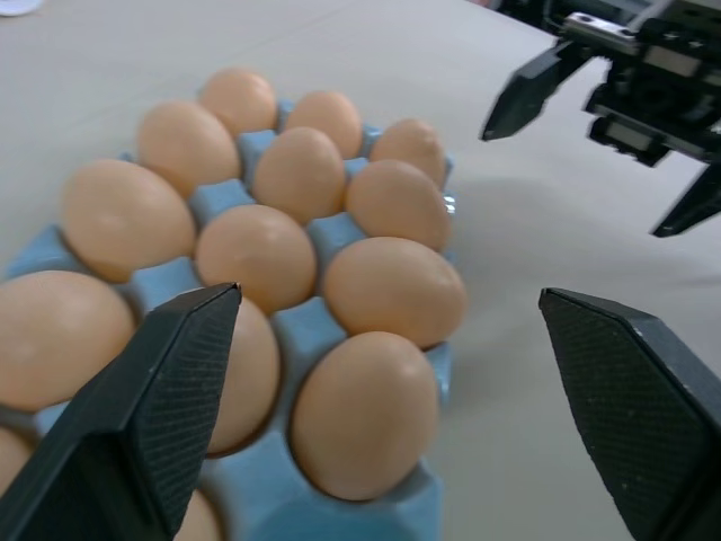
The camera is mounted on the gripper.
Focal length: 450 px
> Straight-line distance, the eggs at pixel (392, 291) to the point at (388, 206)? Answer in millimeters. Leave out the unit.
45
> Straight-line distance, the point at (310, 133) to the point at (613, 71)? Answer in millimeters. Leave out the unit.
142
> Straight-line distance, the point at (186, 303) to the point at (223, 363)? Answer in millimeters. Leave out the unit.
19
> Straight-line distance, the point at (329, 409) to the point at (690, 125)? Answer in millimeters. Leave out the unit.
199
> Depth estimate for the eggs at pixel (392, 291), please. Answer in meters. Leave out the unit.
0.143
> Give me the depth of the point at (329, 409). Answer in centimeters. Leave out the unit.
11.8
